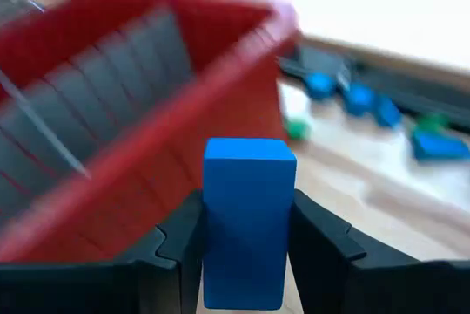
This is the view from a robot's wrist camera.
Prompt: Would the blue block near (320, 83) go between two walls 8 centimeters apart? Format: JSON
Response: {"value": true}

